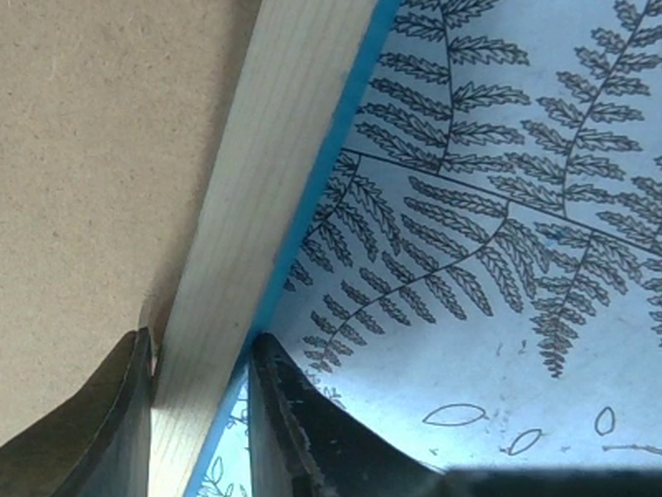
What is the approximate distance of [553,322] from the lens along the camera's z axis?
0.427 ft

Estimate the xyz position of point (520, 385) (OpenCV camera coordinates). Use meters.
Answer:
(0.034, 0.025, 0.138)

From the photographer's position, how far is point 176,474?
0.520 feet

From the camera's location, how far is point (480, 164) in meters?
0.120

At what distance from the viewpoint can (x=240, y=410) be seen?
0.164m

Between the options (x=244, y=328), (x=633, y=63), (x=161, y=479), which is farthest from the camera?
(x=161, y=479)

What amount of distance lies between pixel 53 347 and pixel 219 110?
77 mm

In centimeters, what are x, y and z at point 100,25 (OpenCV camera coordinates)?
(-3.9, -3.7, 11.5)

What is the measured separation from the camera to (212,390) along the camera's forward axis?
14.2cm

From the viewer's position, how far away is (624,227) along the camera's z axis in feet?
0.389

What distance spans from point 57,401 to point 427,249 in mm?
100

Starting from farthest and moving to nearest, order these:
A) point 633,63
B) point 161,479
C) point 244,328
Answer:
1. point 161,479
2. point 244,328
3. point 633,63

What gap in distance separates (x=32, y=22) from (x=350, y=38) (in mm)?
58

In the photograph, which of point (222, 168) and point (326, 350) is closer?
point (222, 168)

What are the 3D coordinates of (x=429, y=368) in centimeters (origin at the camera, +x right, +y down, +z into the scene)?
(1.8, 2.3, 14.3)

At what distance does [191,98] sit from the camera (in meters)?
0.117

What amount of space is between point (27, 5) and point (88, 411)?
7.1cm

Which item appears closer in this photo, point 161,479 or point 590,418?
point 590,418

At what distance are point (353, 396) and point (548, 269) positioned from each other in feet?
0.161

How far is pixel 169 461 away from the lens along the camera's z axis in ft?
0.514

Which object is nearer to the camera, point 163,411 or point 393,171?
point 393,171

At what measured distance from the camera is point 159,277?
0.454 ft

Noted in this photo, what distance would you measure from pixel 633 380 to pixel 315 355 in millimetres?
57
